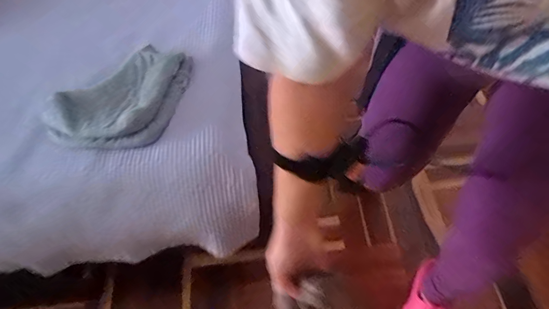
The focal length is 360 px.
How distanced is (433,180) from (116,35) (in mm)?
1158

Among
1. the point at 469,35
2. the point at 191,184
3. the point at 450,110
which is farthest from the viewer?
the point at 191,184

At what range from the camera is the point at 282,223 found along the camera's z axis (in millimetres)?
483

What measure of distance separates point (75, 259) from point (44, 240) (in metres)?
0.100

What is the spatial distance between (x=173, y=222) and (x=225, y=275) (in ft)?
1.093

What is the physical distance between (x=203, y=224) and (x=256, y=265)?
34.0 cm

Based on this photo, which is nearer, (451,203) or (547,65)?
(547,65)

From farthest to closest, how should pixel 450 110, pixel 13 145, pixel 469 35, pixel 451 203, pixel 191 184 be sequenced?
pixel 451 203, pixel 13 145, pixel 191 184, pixel 450 110, pixel 469 35

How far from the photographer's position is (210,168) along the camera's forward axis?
780mm

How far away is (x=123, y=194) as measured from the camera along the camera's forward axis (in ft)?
2.521

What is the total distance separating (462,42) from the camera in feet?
0.977

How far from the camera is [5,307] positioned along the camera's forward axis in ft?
3.237

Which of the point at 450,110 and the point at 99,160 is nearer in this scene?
the point at 450,110

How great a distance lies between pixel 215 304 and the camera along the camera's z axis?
1012 mm

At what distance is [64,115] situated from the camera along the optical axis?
79.6 cm

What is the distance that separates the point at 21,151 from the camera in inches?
32.78

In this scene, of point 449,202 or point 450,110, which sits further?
point 449,202

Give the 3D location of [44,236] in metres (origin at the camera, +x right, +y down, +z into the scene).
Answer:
(-0.506, 0.180, 0.794)

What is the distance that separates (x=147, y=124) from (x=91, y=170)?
153 mm

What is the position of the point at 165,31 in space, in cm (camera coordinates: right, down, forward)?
(-41.5, -46.7, 137.4)

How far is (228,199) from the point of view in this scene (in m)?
0.790

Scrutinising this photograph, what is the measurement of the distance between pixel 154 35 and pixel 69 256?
0.863m

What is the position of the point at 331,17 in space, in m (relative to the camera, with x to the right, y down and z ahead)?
(0.040, -0.096, 0.255)
